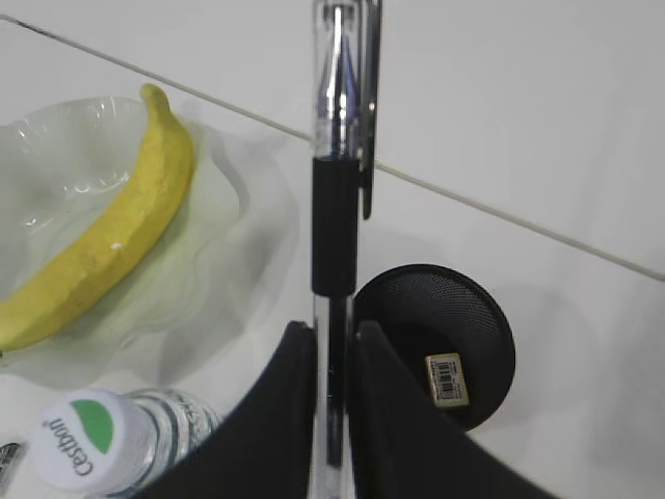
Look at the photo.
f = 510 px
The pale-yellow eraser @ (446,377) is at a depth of 323 millimetres.
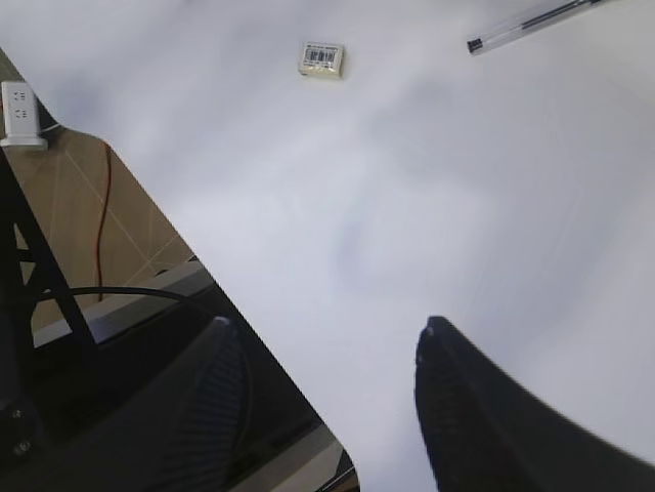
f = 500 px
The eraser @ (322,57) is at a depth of 377 millimetres.
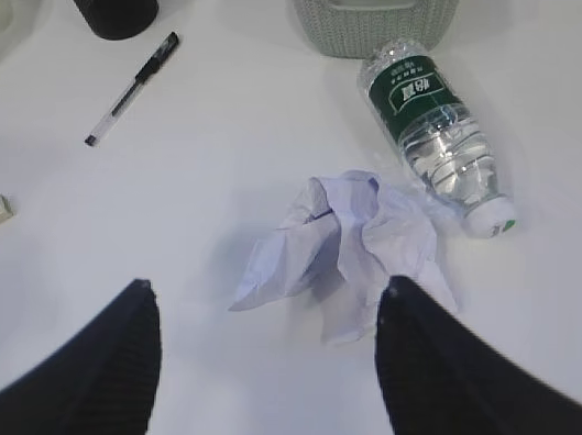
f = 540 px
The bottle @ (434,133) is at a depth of 401 millimetres.
